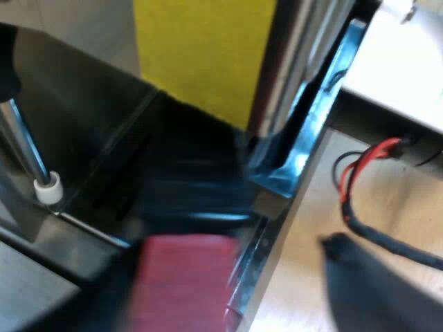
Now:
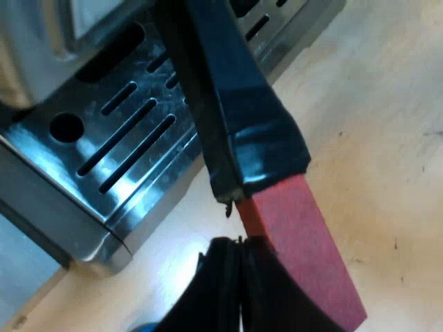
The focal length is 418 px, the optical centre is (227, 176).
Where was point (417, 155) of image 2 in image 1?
out of view
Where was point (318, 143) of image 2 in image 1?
[392, 184]
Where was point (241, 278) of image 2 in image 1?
on the gripper
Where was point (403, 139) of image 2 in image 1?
out of view
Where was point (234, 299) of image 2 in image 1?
on the gripper
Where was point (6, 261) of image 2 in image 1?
out of view
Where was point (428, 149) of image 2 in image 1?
out of view
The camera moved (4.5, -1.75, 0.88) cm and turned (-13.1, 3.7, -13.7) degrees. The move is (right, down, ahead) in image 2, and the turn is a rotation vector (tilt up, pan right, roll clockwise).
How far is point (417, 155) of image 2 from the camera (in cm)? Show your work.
In image 1: out of view, so can't triangulate
Depth ≈ 38.3 cm
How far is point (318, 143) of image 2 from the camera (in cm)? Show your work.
In image 1: (392, 184)
Lens distortion: small
Corrected for the turn = (392, 184) rotated by (13.1, -3.7, 13.7) degrees = (368, 125)
Parallax in x = 368 − 318 = 50 px
Pixels from centre = 368 − 227 = 141 px
Depth = (focal length × move right − pixels from centre × move ahead) ÷ parallax = (418 × 4.5 − 141 × 0.88) ÷ 50 = (1881 − 124.08) ÷ 50 = 1756.92 ÷ 50 = 35.1 cm
